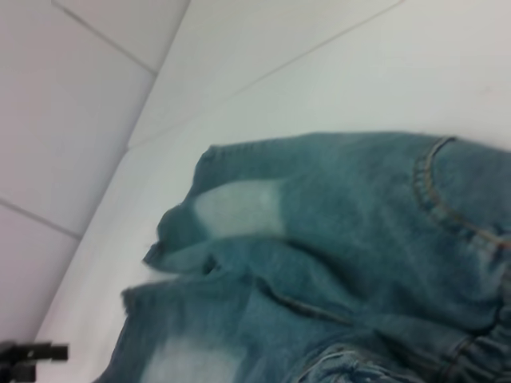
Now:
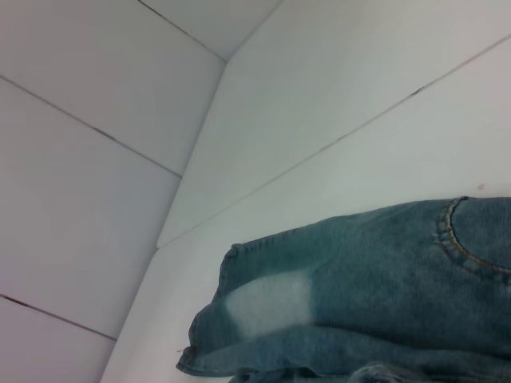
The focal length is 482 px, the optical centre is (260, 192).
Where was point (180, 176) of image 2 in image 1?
[155, 73]
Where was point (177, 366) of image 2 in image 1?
[143, 261]
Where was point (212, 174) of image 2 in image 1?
[188, 76]
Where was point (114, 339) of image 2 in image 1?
[79, 237]
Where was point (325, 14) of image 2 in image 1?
out of view
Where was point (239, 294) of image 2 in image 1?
[210, 197]
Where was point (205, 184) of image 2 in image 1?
[180, 86]
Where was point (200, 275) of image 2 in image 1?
[171, 178]
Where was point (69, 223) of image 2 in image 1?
[34, 115]
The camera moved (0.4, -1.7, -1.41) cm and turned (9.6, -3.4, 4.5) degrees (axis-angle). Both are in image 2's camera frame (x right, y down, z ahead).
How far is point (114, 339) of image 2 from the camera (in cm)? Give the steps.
Match in image 1: (79, 237)
Lens distortion: small
Corrected for the turn = (79, 237) rotated by (-9.6, 3.4, -4.5) degrees = (113, 332)
Disparity in y = 332 - 339 = -7 px, too small to triangulate
Depth ≈ 91.5 cm
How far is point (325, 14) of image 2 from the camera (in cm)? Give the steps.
Match in image 1: out of view, so can't triangulate
Depth ≈ 81.9 cm
